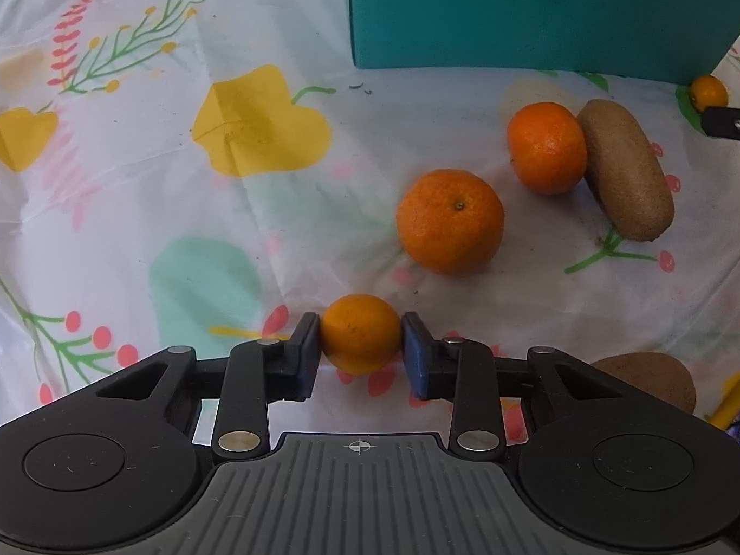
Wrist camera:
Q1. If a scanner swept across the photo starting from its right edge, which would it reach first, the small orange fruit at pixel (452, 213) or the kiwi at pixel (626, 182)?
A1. The kiwi.

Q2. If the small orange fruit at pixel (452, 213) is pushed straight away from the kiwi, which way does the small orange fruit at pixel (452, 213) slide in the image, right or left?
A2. Left.

